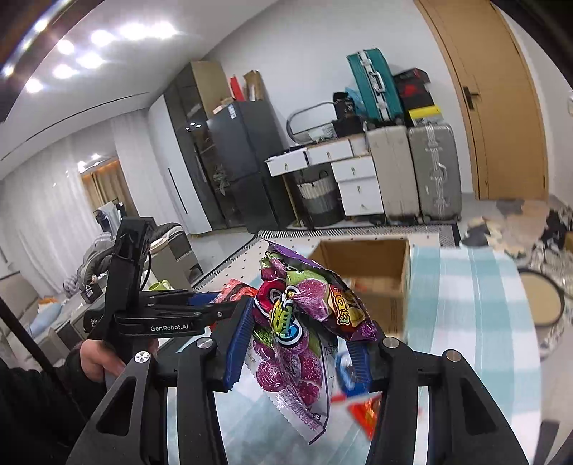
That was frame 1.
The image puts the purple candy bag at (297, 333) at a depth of 0.10 metres.
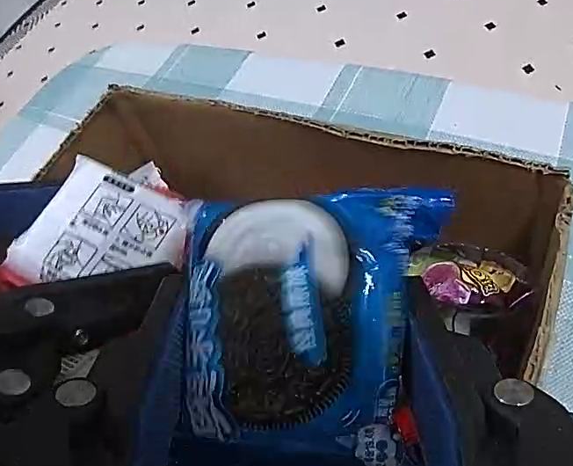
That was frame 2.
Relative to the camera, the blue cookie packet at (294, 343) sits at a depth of 0.11 metres.
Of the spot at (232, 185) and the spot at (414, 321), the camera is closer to the spot at (414, 321).
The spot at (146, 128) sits 0.23 metres from the camera.
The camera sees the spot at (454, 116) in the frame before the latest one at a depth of 1.34 metres.
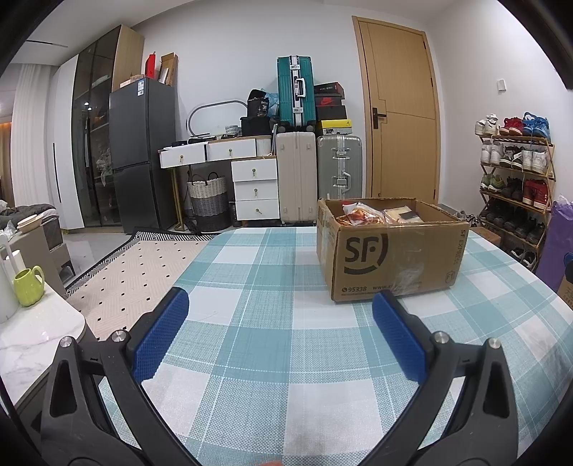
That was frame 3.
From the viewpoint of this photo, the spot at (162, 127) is 1.80 metres away.
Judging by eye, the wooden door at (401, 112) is 1.90 metres from the camera.
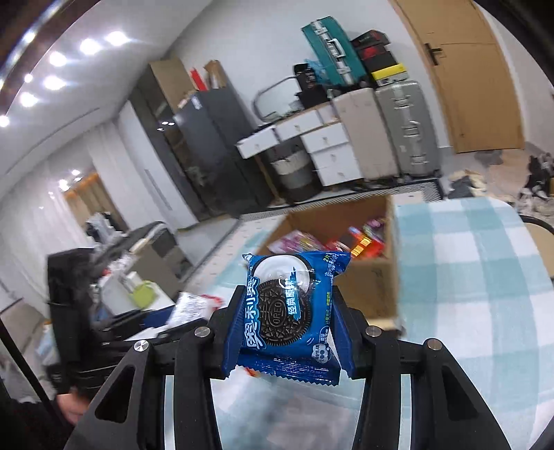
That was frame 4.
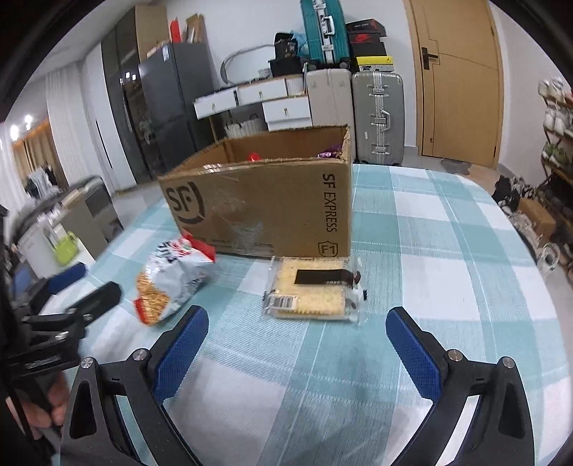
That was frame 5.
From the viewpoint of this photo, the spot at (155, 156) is 2.07 metres away.
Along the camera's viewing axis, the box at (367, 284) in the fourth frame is 0.21 metres out.
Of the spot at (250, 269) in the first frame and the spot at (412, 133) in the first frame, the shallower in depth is the spot at (412, 133) in the first frame.
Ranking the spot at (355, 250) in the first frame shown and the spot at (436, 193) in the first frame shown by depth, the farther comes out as the spot at (436, 193) in the first frame shown.
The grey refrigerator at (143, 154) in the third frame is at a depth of 1.66 metres.
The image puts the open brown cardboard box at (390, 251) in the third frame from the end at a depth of 0.25 metres.
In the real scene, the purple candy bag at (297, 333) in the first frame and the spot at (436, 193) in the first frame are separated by 1.71 metres, point to point.
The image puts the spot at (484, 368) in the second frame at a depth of 0.09 metres.
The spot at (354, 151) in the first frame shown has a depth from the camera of 1.62 metres.
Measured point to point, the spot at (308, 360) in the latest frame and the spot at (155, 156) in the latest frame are 2.84 metres apart.
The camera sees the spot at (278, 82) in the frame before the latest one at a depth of 1.73 metres.
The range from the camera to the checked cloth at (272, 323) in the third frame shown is 0.26 metres.
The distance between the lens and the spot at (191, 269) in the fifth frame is 0.19 metres.
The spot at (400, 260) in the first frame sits 0.41 metres from the camera.
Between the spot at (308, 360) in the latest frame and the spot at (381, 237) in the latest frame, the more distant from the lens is the spot at (381, 237) in the latest frame.
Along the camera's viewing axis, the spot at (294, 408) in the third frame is 0.14 metres out.
